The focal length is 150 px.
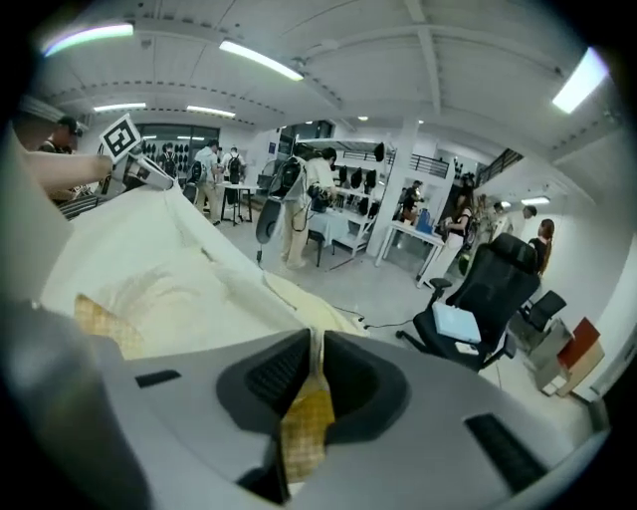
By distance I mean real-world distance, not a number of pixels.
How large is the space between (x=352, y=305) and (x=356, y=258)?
47.10 inches

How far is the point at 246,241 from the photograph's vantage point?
223.5 cm

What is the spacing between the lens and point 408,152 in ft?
6.62

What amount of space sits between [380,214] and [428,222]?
0.86 metres

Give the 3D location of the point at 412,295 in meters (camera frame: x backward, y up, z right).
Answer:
(-1.810, -0.512, 1.240)

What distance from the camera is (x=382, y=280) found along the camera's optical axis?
2019 millimetres

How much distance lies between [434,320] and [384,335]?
0.51m

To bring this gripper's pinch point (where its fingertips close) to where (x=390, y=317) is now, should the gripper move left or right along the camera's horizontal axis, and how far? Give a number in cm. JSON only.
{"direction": "right", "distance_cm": 71.0}

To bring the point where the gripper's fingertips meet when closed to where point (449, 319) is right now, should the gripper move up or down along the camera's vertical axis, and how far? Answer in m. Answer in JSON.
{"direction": "down", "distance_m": 0.326}

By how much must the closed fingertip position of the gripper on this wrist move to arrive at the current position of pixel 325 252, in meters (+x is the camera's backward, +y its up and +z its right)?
(-2.342, 0.134, 0.092)

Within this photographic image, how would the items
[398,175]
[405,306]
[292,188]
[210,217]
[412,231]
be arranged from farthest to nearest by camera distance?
[210,217] → [398,175] → [412,231] → [405,306] → [292,188]

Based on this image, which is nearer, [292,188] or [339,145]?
[292,188]

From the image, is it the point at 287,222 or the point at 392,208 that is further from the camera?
the point at 392,208

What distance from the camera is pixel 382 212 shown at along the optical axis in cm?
251.1

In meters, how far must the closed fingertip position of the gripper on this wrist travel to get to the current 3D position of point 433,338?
0.94

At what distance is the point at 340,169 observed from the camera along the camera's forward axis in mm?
2245

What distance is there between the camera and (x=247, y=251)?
197.2cm

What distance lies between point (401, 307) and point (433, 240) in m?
1.02

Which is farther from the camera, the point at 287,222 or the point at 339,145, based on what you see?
the point at 339,145

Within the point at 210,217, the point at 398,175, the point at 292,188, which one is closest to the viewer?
the point at 292,188

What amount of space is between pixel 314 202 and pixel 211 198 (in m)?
2.06

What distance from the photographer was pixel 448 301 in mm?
923

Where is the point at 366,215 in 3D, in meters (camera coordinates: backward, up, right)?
(-2.241, 0.655, 0.719)

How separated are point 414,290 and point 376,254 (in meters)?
1.03

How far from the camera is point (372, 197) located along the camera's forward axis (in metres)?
2.11

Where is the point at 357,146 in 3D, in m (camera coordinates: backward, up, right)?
(-2.252, 1.953, 0.653)

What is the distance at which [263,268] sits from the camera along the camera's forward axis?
1684 millimetres
